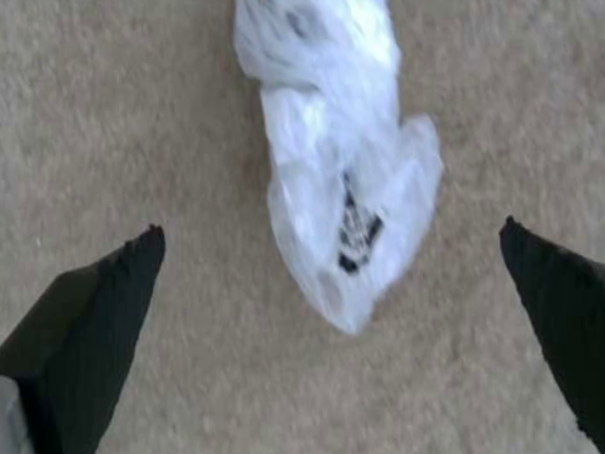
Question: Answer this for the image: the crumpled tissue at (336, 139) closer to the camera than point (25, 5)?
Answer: yes

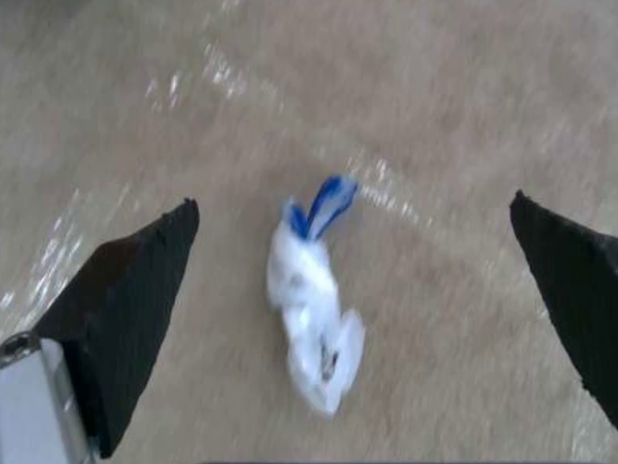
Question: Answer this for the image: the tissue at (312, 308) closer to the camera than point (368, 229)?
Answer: yes

